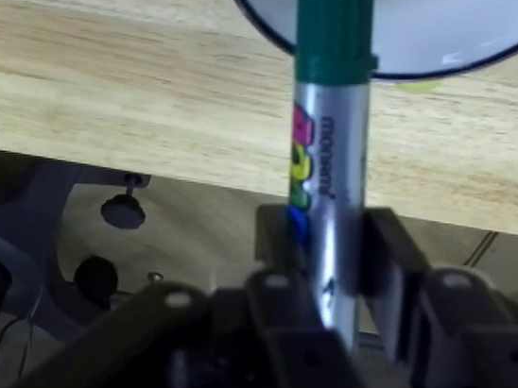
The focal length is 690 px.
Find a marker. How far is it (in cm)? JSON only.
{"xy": [334, 57], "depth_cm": 15.3}
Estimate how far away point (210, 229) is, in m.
1.746
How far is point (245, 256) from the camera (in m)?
1.830
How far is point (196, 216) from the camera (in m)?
1.704
